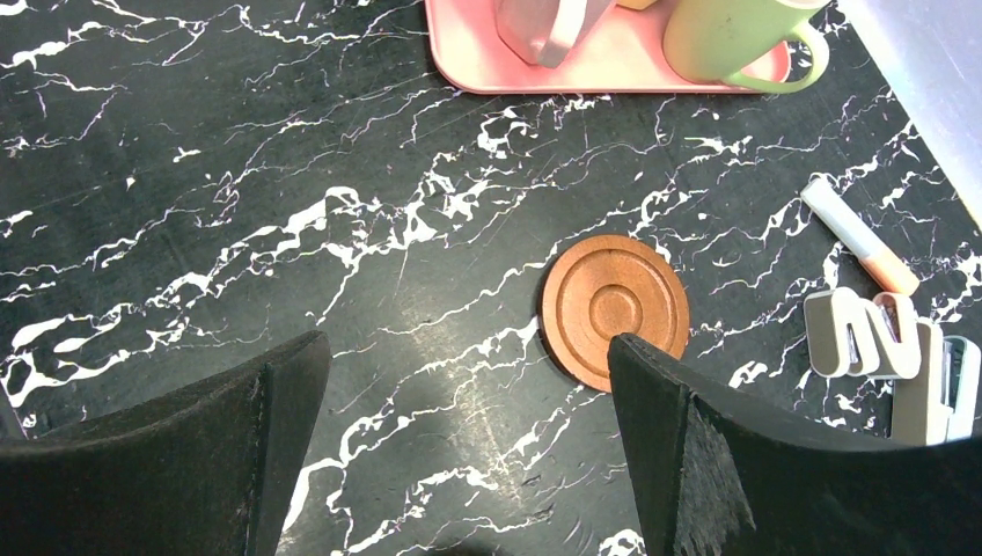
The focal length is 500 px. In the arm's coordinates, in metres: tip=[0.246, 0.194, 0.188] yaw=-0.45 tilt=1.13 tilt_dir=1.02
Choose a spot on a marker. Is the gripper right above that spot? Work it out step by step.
Marker: pixel (891, 272)
Going straight down, the gripper lands at: (418, 377)
Gap right in the picture ≈ 0.369 m
Gap up in the picture ≈ 0.082 m
Picture right, in the arm's axes = (cos(yaw), sin(yaw)) = (cos(-0.45), sin(-0.45)) = (0.900, -0.435)
Picture up, in the arm's axes = (-sin(yaw), cos(yaw)) = (0.435, 0.900)
Move = gap right × picture right + gap up × picture up = 0.369 × (0.900, -0.435) + 0.082 × (0.435, 0.900) = (0.368, -0.087) m
Target = tip + move = (0.246, 0.194) + (0.368, -0.087) = (0.614, 0.107) m
Distance to move = √(0.368² + (-0.087)²) = 0.378 m
Lined up (within 0.02 m)? 0.378 ≥ 0.02, so no
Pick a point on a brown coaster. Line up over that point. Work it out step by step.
Brown coaster: pixel (612, 292)
Going straight down, the gripper lands at: (418, 377)
Gap right in the picture ≈ 0.131 m
Gap up in the picture ≈ 0.059 m
Picture right, in the arm's axes = (cos(yaw), sin(yaw)) = (cos(-0.45), sin(-0.45)) = (0.900, -0.435)
Picture up, in the arm's axes = (-sin(yaw), cos(yaw)) = (0.435, 0.900)
Move = gap right × picture right + gap up × picture up = 0.131 × (0.900, -0.435) + 0.059 × (0.435, 0.900) = (0.144, -0.004) m
Target = tip + move = (0.246, 0.194) + (0.144, -0.004) = (0.390, 0.190) m
Distance to move = √(0.144² + (-0.004)²) = 0.144 m
Already lined up (within 0.02 m)? 0.144 ≥ 0.02, so no
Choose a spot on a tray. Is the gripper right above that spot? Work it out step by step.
Tray: pixel (615, 63)
Going straight down, the gripper lands at: (418, 377)
Gap right in the picture ≈ 0.145 m
Gap up in the picture ≈ 0.240 m
Picture right, in the arm's axes = (cos(yaw), sin(yaw)) = (cos(-0.45), sin(-0.45)) = (0.900, -0.435)
Picture up, in the arm's axes = (-sin(yaw), cos(yaw)) = (0.435, 0.900)
Move = gap right × picture right + gap up × picture up = 0.145 × (0.900, -0.435) + 0.240 × (0.435, 0.900) = (0.235, 0.153) m
Target = tip + move = (0.246, 0.194) + (0.235, 0.153) = (0.481, 0.347) m
Distance to move = √(0.235² + 0.153²) = 0.280 m
Lined up (within 0.02 m)? 0.280 ≥ 0.02, so no
